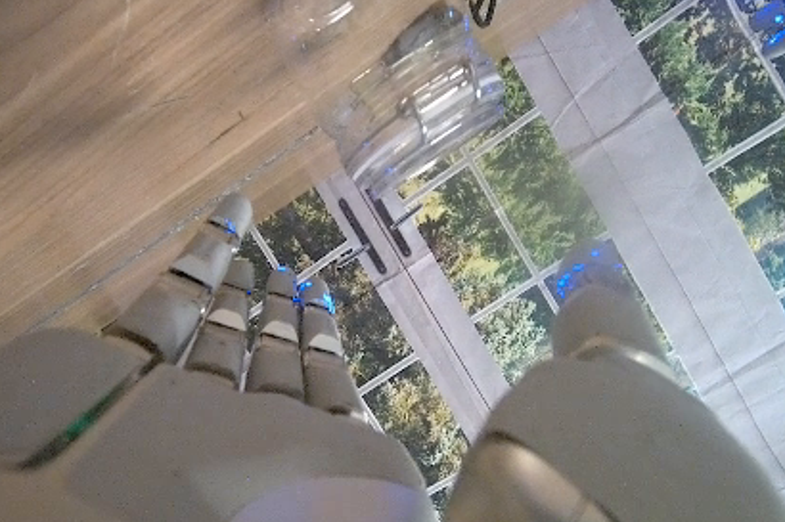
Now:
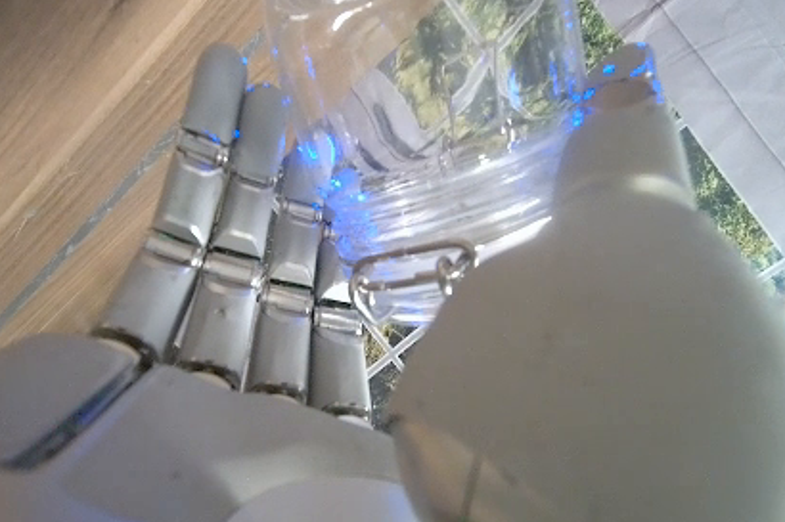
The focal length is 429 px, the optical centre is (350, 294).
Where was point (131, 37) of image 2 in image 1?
[211, 157]
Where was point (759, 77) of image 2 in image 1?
[665, 209]
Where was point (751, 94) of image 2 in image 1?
[659, 221]
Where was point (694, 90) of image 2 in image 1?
[619, 211]
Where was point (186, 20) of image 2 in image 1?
[252, 144]
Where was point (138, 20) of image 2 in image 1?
[221, 148]
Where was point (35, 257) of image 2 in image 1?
[65, 294]
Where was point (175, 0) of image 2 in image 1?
[249, 135]
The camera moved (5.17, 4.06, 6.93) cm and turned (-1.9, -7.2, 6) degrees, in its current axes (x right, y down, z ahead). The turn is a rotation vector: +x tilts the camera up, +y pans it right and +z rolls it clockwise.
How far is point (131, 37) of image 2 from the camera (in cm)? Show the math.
Same point in image 1: (211, 157)
Lens distortion: small, but non-square pixels can throw off triangulation
Depth ≈ 23.2 cm
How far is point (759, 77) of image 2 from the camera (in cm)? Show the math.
Same point in image 1: (665, 209)
Lens distortion: small, but non-square pixels can throw off triangulation
Depth ≈ 47.1 cm
